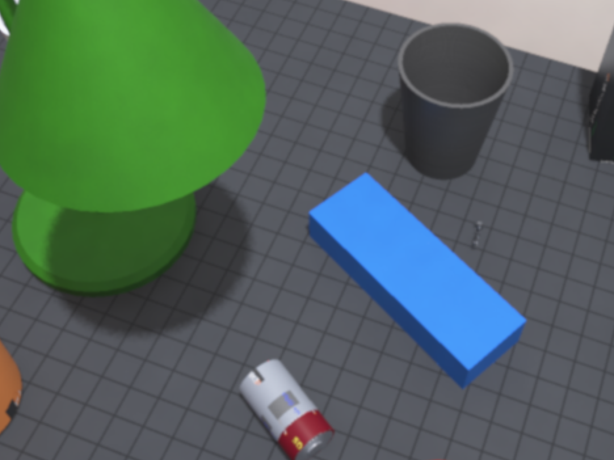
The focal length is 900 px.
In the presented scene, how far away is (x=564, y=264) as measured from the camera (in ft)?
2.173

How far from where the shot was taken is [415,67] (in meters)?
0.675

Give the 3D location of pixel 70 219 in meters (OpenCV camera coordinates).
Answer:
(-0.173, -0.008, 0.672)

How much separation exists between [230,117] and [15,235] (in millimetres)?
315

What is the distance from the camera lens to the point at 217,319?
25.38 inches

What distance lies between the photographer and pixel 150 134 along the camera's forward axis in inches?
15.43

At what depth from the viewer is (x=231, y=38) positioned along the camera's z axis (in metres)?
0.434

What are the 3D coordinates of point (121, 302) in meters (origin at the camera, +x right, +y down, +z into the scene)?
(-0.132, 0.051, 0.654)

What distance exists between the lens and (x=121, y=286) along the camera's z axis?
0.646 metres

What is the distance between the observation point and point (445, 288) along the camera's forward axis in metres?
0.617

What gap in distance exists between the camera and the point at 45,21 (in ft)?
1.216

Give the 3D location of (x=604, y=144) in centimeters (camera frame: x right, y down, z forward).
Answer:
(23.5, -6.7, 69.5)

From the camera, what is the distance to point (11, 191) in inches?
27.92
